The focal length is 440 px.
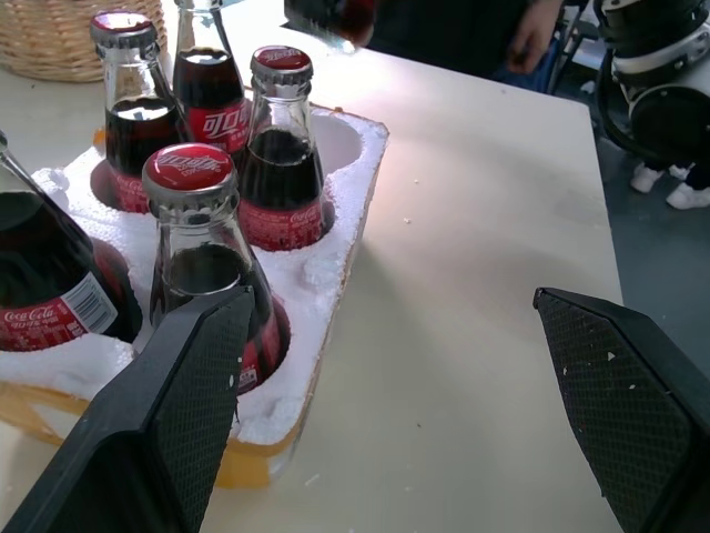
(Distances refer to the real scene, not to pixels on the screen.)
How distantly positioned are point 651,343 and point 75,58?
1.855 ft

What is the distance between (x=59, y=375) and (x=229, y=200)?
0.099m

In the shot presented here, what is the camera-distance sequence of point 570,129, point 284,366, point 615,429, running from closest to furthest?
point 615,429, point 284,366, point 570,129

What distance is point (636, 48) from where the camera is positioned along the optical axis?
318mm

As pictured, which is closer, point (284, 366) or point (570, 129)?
point (284, 366)

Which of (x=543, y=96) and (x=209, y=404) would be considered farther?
(x=543, y=96)

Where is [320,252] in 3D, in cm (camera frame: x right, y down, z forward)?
(-1.8, -0.9, 23.1)

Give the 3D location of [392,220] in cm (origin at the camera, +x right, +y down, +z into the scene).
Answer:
(3.4, -4.5, 39.7)

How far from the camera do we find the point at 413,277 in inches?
13.96

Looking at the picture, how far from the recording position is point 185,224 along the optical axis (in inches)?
5.30

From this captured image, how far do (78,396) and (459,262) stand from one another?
0.961ft

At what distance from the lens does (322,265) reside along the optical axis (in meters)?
0.224

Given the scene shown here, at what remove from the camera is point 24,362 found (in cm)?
16.5

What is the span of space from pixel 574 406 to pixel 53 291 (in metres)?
0.181

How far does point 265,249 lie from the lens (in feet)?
0.762

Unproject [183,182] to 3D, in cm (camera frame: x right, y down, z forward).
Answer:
(-5.0, -2.6, 12.7)

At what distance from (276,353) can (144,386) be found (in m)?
0.128

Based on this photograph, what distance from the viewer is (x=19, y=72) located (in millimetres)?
462

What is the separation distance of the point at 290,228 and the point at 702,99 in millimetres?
303

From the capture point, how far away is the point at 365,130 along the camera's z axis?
0.311 meters

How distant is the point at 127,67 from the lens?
7.73 inches

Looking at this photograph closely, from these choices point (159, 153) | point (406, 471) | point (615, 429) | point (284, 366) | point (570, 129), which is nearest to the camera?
point (615, 429)

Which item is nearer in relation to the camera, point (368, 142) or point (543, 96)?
point (368, 142)
